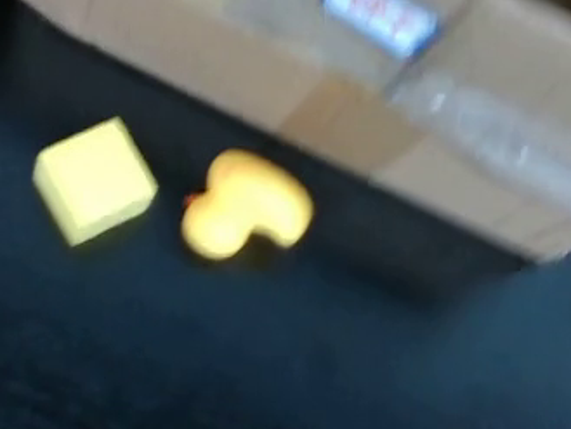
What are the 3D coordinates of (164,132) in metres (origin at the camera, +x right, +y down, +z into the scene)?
(-0.056, -0.038, 0.489)

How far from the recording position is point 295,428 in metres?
0.468

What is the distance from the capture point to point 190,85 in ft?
1.603

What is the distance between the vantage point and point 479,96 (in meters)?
0.384

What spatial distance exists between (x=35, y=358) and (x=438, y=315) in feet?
0.617

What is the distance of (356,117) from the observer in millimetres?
449

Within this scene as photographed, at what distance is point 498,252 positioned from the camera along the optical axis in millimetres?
519

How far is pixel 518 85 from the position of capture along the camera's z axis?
368 millimetres

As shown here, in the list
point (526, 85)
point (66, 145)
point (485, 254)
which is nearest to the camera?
point (526, 85)

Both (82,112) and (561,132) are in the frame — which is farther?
(82,112)

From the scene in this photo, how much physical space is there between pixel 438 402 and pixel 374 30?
195mm

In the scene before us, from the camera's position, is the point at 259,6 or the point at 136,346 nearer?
the point at 259,6

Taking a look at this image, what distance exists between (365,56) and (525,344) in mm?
189

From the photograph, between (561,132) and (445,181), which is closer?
(561,132)

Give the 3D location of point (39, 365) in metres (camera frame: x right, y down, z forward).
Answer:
(-0.104, 0.064, 0.445)

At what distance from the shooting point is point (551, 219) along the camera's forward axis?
46.8cm

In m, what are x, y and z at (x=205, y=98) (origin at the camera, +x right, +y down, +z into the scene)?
(-0.037, -0.054, 0.494)

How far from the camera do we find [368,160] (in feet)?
1.606

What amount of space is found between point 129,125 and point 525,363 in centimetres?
22.0

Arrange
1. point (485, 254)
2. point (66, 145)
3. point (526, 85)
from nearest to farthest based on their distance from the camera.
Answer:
point (526, 85) → point (66, 145) → point (485, 254)

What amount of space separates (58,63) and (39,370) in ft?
0.458

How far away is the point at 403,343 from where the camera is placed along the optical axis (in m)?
0.493

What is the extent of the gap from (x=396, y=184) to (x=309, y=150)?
0.147 feet
